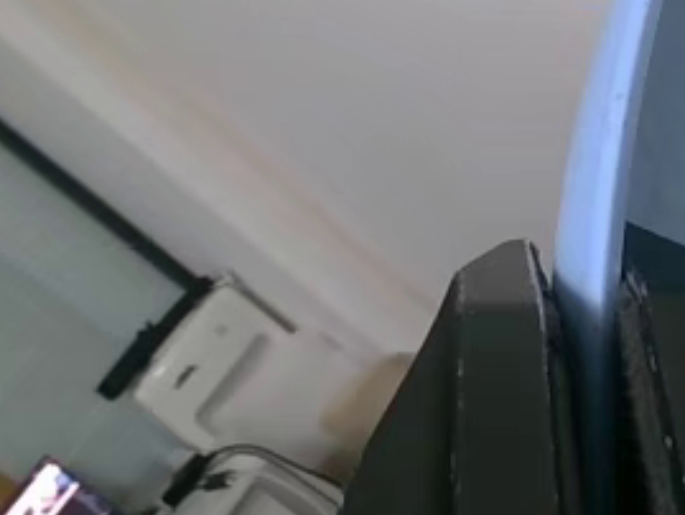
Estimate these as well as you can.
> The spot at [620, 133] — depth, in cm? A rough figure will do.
The depth is 8 cm.
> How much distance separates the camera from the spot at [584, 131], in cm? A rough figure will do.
About 8 cm.
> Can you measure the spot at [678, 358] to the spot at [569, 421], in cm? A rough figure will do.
About 1 cm apart.
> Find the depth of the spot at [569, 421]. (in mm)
It's about 68 mm away.
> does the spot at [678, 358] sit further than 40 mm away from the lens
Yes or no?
yes
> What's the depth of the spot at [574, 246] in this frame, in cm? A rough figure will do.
Around 8 cm.
